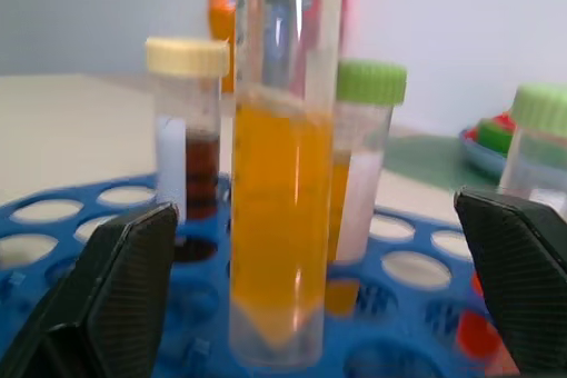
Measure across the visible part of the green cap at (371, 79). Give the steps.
Real size ≈ 1.5 cm
Endpoints: (369, 103), (373, 61)
Size in the image = √((373 - 369)² + (103 - 61)²) = 42 px
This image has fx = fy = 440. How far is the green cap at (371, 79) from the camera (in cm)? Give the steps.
Depth = focal length · real size / size in the image = 440 · 1.5 / 42 = 15.7 cm
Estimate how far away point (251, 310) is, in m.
0.120
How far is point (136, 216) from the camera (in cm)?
8.5
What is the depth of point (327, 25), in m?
0.105
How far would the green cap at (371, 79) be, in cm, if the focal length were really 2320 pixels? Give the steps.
Depth = focal length · real size / size in the image = 2320 · 1.5 / 42 = 82.9 cm
